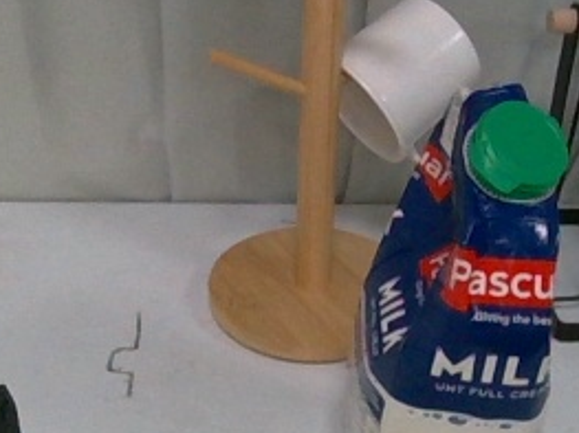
Which would survive longer if the image were gradually cropped from the right: the green cap at (x=518, y=159) or the wooden mug tree?
The wooden mug tree.
Seen from the reverse side of a transparent slide of this photo, which side of the green cap at (x=518, y=159) is the wooden mug tree on: right or left?
Right.
Moving the wooden mug tree and the green cap at (x=518, y=159) only sideways so that one eclipses the other as seen from the camera, which gets eclipsed, the wooden mug tree or the green cap at (x=518, y=159)?
The wooden mug tree.
Suppose you skip the wooden mug tree except when it is nearer the camera than the green cap at (x=518, y=159). Do you skip the wooden mug tree?
Yes.
